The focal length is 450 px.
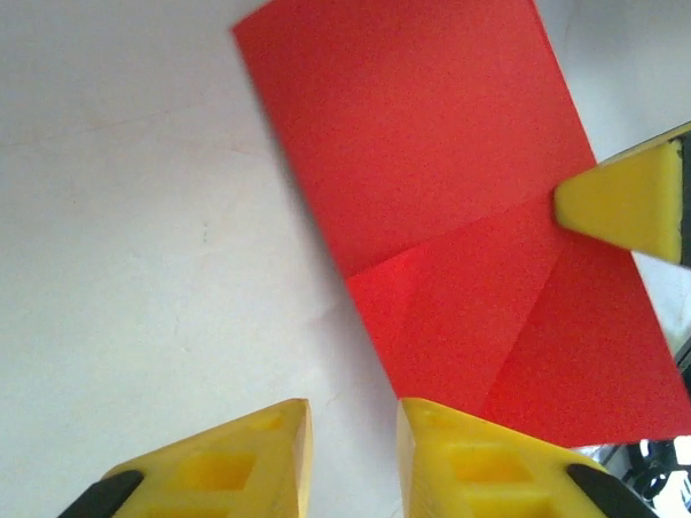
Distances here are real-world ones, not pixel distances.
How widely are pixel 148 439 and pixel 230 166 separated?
3.87 inches

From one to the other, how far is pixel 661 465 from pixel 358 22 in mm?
382

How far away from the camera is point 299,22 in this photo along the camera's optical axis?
6.31 inches

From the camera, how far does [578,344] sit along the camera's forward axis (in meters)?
0.158

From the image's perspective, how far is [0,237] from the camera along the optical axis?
12.8 centimetres

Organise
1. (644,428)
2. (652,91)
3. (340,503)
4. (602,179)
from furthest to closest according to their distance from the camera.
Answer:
(652,91), (340,503), (644,428), (602,179)

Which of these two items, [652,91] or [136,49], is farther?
[652,91]

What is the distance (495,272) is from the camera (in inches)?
6.31

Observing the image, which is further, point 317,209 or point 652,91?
point 652,91

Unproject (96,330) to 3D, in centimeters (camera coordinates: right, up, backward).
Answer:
(-7.9, -2.3, -14.2)

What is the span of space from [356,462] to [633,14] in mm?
367

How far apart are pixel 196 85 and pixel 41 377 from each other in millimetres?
107

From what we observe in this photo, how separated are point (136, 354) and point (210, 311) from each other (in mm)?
27

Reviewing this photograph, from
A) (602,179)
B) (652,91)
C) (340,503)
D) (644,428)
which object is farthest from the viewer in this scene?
(652,91)

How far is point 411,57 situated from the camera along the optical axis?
0.505 feet

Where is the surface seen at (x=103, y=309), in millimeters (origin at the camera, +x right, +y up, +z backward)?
(-77, -16, -143)

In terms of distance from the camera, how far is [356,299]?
0.172m

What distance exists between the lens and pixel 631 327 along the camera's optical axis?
153mm

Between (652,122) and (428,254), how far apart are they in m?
0.297

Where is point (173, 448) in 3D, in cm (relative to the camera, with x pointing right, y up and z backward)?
(-2.7, -3.0, -7.1)

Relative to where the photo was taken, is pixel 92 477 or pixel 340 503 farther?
pixel 340 503

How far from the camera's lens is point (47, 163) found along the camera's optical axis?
0.134m

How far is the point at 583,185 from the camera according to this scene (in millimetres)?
142
